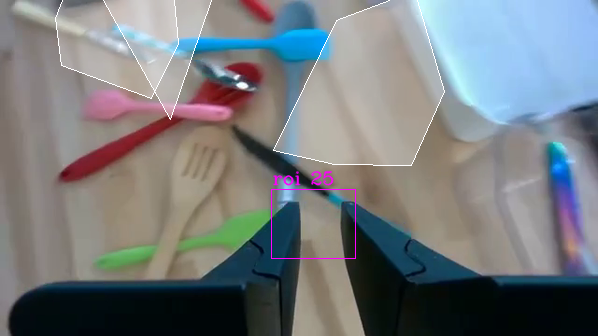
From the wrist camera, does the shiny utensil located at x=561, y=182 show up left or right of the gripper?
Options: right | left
right

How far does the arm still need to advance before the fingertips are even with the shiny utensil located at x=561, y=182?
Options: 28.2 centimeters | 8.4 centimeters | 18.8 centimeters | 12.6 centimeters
18.8 centimeters

